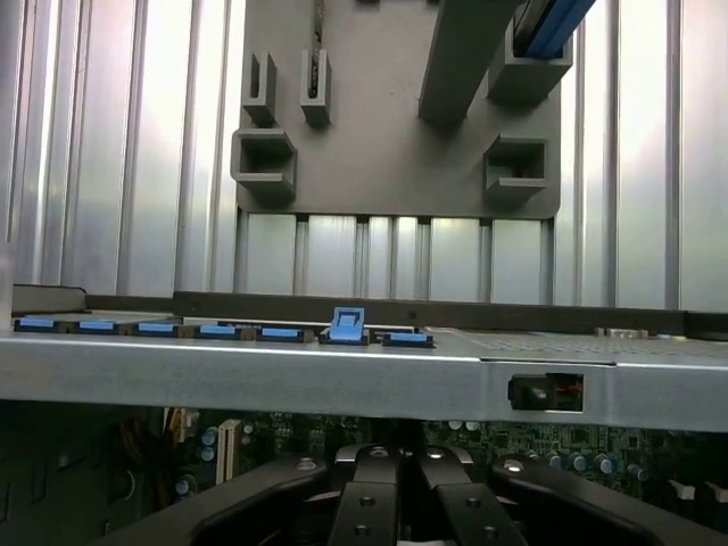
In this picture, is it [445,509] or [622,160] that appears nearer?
[445,509]

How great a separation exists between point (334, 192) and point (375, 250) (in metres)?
0.05

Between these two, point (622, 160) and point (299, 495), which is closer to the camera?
point (299, 495)

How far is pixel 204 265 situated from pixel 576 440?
25.6cm

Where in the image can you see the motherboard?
[546,455]

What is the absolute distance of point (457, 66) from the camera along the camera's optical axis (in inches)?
8.85

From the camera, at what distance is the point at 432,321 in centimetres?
27.1

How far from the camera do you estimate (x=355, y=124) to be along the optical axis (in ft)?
0.97

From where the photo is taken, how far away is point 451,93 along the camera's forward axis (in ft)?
0.84

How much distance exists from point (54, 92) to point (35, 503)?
0.27 m

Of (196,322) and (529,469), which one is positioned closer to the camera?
(529,469)

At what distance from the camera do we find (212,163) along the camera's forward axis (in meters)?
0.30

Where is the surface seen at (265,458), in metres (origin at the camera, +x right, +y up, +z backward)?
(-0.058, -0.108, -0.266)

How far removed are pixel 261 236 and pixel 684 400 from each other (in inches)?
9.64

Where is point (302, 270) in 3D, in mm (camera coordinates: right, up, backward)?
(-40, 6, -297)

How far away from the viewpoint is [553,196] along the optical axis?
0.29 metres

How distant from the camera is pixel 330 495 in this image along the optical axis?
0.10m

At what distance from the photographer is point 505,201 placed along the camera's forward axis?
11.07 inches
